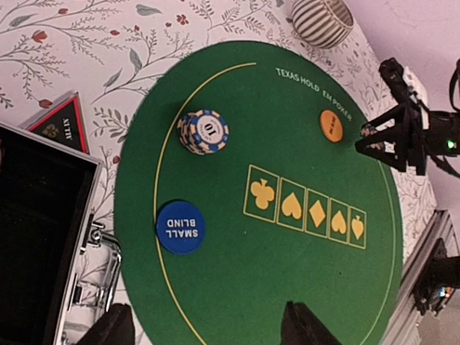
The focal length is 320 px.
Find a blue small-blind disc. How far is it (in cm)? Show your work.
Position in the image: (179, 221)
Endpoints: (180, 201), (180, 254)
Span in the image = 254 - 201 = 53 px
Real span ≈ 4.8 cm
Distance from the camera = focal length × real span / span in the image = 320 × 4.8 / 53 = 29.0 cm
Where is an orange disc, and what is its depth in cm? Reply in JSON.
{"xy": [333, 128], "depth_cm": 43.8}
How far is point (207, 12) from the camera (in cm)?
38.7
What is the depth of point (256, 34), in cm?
42.2
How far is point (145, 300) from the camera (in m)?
0.246
